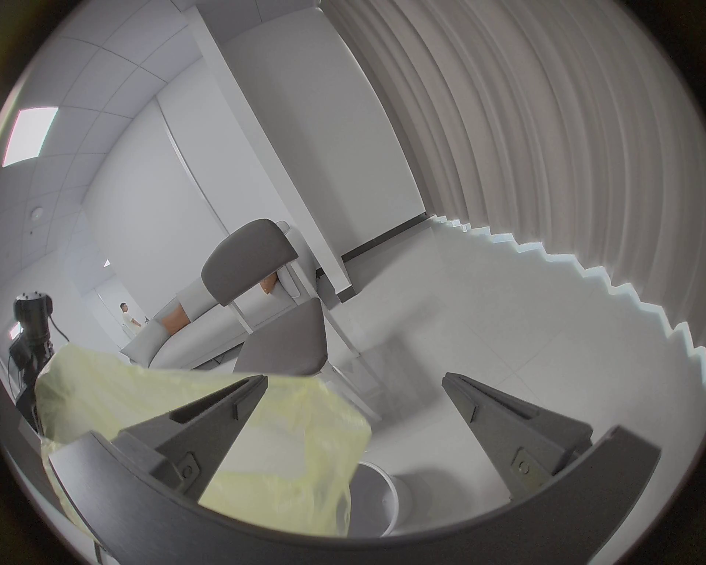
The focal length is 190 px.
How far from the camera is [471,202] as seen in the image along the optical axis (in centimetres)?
123.9

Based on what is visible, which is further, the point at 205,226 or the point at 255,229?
the point at 205,226

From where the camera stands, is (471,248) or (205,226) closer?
(471,248)

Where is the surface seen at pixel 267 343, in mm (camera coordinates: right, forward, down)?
(-293, 610, 207)

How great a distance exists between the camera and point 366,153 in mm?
1682

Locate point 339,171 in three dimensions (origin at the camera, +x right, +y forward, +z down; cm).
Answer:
(-13.1, 172.0, -109.7)

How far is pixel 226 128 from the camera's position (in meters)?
1.32

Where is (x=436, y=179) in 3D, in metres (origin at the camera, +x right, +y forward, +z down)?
(0.750, 1.496, -0.925)

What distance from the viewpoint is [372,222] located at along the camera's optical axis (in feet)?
6.47

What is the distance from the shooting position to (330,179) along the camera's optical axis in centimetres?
173.5

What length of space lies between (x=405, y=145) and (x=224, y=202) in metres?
1.91

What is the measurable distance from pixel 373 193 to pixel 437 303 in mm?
1369

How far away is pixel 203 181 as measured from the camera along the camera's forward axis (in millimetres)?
1497

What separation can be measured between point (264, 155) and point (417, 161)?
1.41 metres

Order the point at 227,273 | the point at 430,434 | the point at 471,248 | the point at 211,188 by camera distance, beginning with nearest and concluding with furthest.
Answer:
the point at 430,434
the point at 227,273
the point at 471,248
the point at 211,188

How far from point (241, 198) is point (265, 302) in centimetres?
115.1

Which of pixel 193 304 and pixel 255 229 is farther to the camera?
pixel 193 304

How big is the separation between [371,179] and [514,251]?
1.45 m

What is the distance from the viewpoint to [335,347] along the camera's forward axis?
1.10 metres

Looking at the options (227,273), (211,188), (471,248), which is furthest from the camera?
(211,188)

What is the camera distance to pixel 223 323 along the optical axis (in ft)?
4.45

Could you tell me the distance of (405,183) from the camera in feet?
6.10

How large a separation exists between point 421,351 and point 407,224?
1.60 meters
